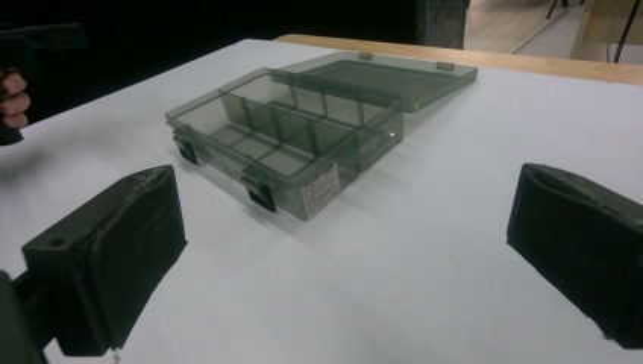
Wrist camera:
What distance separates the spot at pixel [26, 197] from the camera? about 330 mm
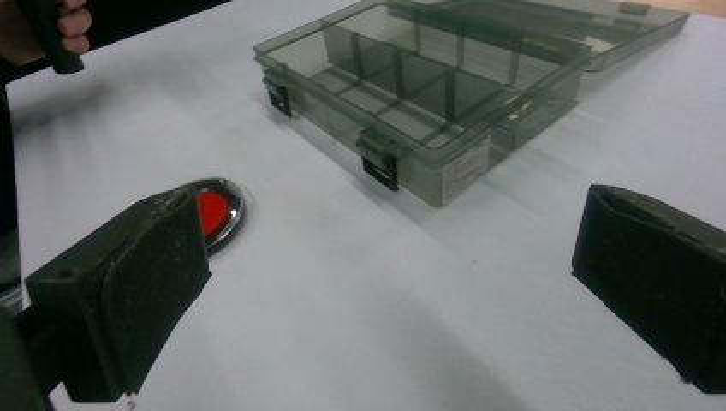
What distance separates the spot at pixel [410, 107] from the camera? about 268 mm
